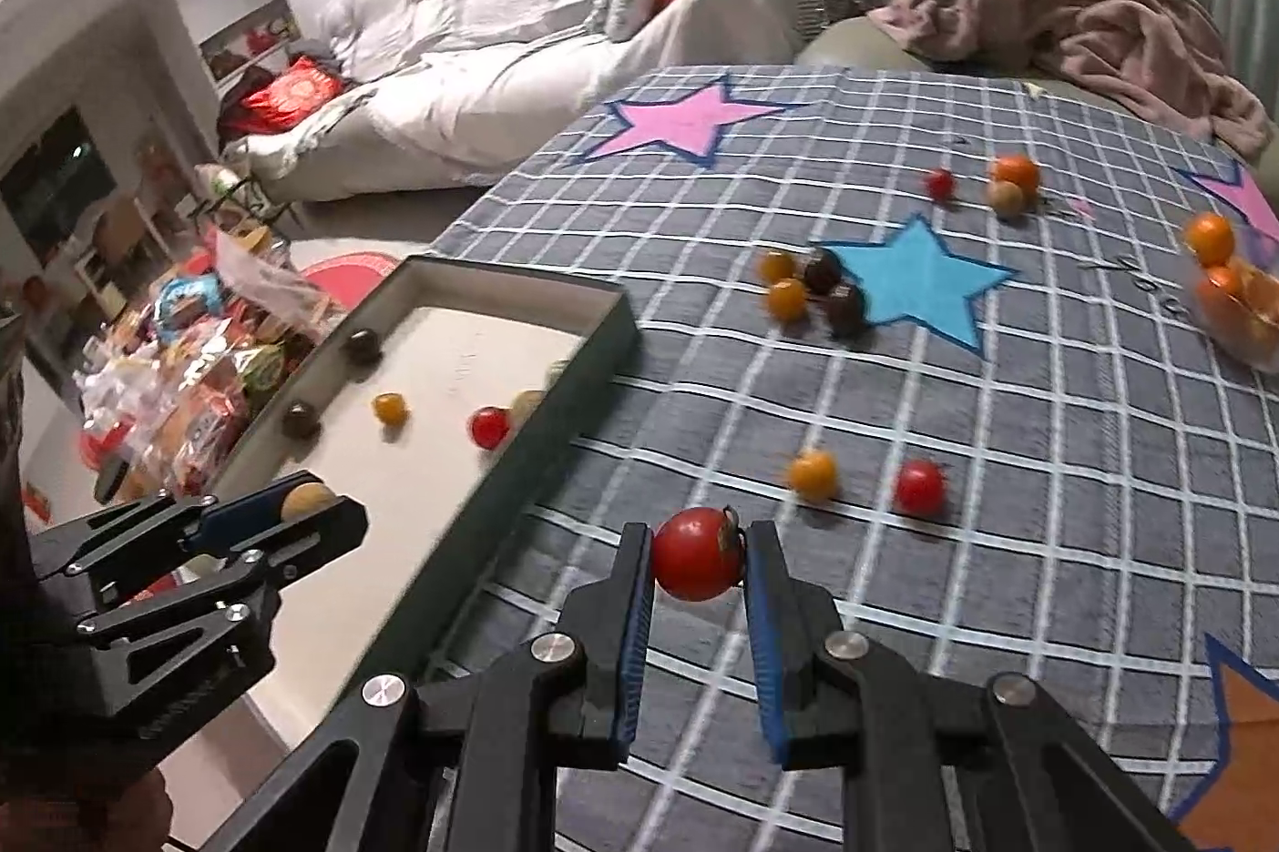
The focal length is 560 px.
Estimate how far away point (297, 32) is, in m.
2.081
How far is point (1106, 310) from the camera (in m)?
0.265
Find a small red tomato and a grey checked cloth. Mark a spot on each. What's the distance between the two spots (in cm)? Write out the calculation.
Small red tomato: pixel (696, 561), depth ≈ 10.5 cm
Grey checked cloth: pixel (1156, 508), depth ≈ 19.0 cm
Gap across the image ≈ 21.3 cm
Depth gap = 19.0 - 10.5 = 8.5 cm
Total distance = sqrt(gap across the image^2 + depth gap^2) = sqrt(21.3^2 + 8.5^2) = 22.9 cm
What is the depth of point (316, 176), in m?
1.754
